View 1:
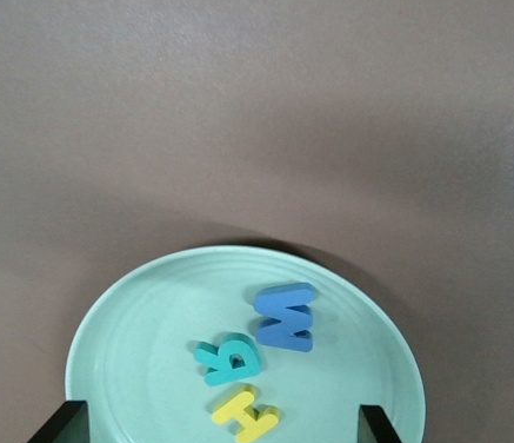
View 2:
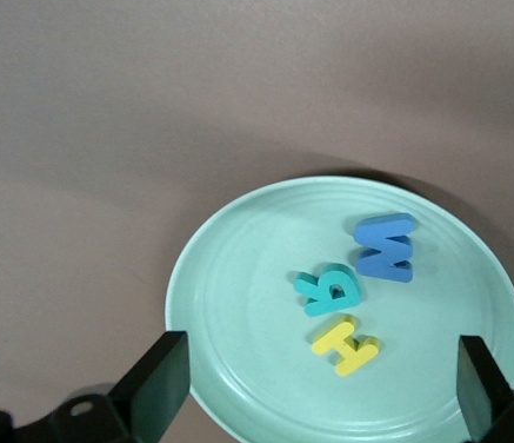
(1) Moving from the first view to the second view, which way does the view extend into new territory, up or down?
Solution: down
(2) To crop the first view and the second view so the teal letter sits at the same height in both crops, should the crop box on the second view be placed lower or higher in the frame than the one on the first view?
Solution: higher
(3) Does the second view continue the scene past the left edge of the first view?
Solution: yes
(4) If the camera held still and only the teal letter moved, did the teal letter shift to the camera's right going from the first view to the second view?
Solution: yes
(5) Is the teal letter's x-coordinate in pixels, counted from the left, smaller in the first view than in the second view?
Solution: yes
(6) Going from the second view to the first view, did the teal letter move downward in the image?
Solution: yes
